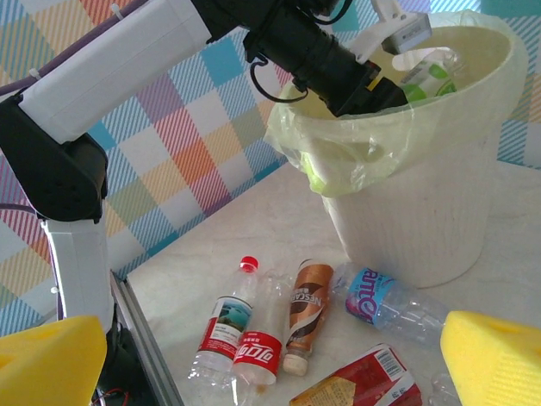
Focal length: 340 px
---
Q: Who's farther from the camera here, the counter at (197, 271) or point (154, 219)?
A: Point (154, 219)
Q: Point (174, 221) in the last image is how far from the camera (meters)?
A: 0.861 metres
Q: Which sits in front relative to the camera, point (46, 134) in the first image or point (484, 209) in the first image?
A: Point (46, 134) in the first image
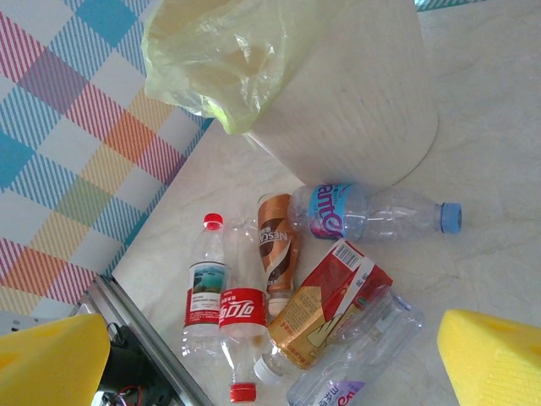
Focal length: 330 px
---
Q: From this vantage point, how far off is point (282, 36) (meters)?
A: 0.244 metres
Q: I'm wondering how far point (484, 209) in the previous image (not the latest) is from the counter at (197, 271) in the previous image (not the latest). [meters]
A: 0.519 metres
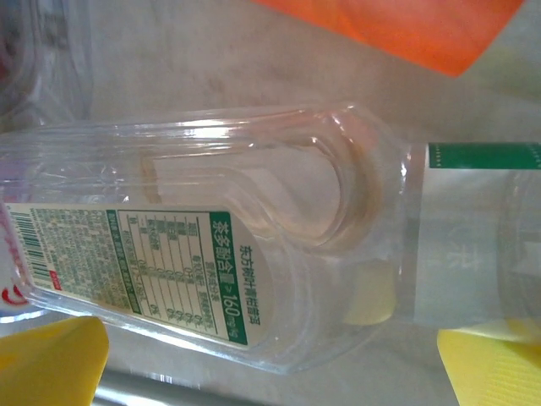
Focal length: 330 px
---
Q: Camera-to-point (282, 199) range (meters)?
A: 0.110 metres
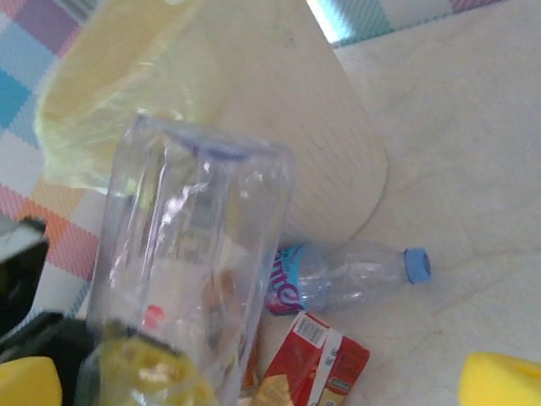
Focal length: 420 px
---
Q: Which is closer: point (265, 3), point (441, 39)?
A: Point (265, 3)
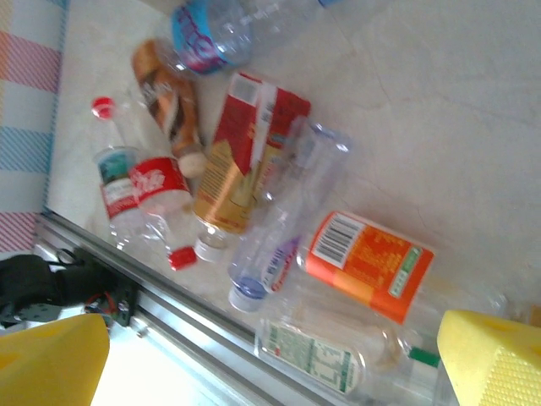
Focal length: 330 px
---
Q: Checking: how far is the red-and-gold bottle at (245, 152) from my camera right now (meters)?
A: 0.279 metres
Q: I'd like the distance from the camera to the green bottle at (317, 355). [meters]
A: 0.239 metres
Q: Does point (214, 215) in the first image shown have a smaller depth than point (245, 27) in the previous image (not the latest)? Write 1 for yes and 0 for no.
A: 0
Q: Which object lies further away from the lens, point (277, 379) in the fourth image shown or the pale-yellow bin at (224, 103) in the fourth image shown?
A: Point (277, 379) in the fourth image shown
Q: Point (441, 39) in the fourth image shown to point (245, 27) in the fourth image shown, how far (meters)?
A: 0.371 metres
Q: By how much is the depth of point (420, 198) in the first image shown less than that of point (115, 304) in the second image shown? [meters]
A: 0.288 metres
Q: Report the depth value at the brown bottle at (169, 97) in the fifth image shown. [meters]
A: 0.368 metres
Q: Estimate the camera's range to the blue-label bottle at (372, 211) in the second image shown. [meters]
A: 0.378 metres
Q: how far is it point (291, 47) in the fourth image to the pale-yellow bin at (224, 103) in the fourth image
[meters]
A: 0.075 metres
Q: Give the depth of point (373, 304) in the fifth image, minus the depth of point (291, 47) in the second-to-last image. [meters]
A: -0.111 metres
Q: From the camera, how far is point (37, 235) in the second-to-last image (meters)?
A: 0.142 metres
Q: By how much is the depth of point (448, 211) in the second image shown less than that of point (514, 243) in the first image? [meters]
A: 0.177 metres
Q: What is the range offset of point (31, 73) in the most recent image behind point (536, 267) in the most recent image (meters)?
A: 0.456 metres
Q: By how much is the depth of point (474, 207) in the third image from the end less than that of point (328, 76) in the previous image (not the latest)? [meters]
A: 0.289 metres
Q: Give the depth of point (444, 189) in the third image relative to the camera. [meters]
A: 0.089 metres
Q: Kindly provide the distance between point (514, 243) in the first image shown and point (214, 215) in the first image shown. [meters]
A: 0.603 metres
